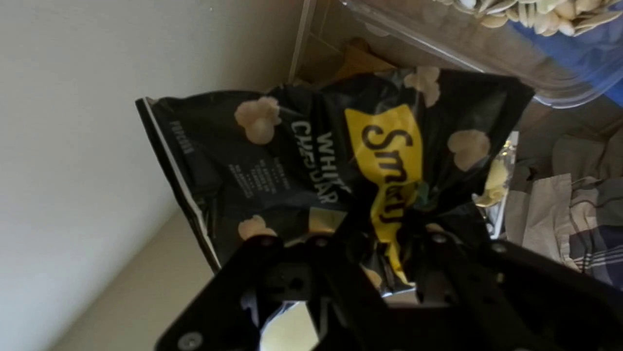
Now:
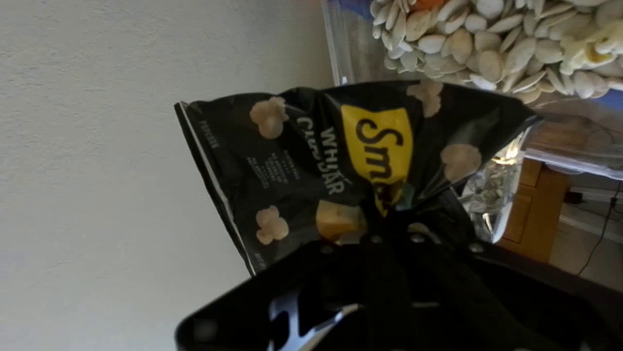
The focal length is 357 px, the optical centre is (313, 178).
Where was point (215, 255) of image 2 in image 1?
[121, 160]
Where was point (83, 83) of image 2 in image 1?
out of view
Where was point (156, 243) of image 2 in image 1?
[55, 129]
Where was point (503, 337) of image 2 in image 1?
on the gripper
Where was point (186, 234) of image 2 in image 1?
[92, 128]
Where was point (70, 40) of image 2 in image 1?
out of view
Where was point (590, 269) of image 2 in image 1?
hidden
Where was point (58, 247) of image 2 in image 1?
out of view
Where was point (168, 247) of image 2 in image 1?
[68, 137]
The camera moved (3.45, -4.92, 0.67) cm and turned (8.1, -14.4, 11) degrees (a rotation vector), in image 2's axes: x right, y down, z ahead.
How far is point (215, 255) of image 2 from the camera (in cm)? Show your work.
Same point in image 1: (121, 160)
Lens distortion: small
With the camera's turn undone = (121, 160) rotated by (-8.1, 14.4, -11) degrees = (228, 236)
Shift in y = 236 - 255 = -19 px
Pixels from centre = 236 - 178 = 58 px
Depth = (focal length · move down - pixels from centre · move ahead) / shift = (357 · (-4.92) - 58 · 0.67) / (-19) = (-1756.44 - 38.86) / (-19) = -1795.3 / (-19) = 94.5 cm
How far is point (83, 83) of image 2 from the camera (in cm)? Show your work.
Same point in image 1: out of view, so can't triangulate
Depth by eye ≈ 49.7 cm
